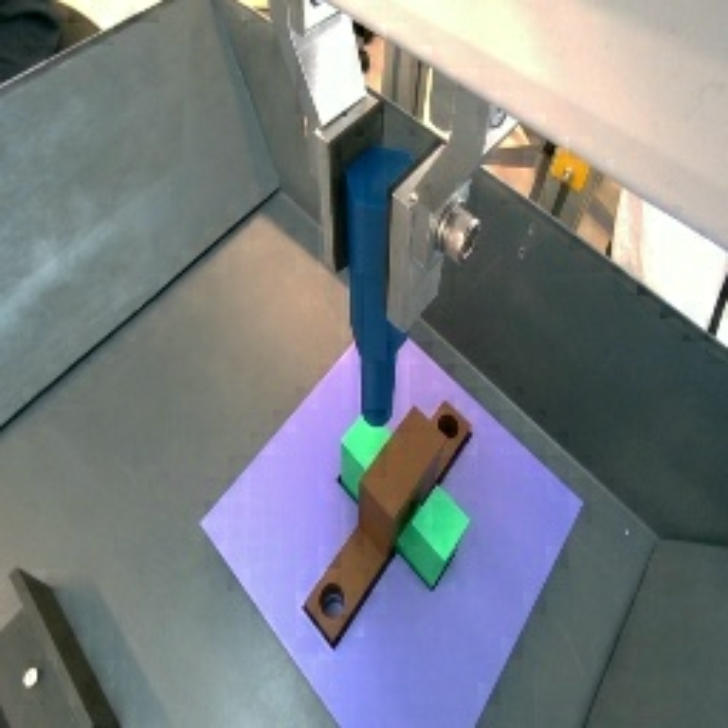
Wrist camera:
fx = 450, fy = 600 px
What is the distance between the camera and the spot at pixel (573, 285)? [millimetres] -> 395 millimetres.
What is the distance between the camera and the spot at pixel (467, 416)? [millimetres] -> 411 millimetres.
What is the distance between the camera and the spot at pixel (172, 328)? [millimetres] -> 513 millimetres.
